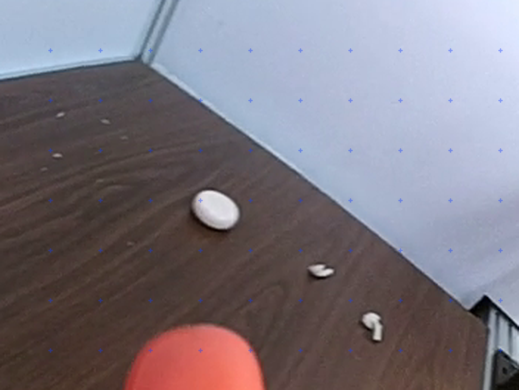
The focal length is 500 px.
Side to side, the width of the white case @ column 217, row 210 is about 5.5 cm.
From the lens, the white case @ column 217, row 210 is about 52.6 cm away.
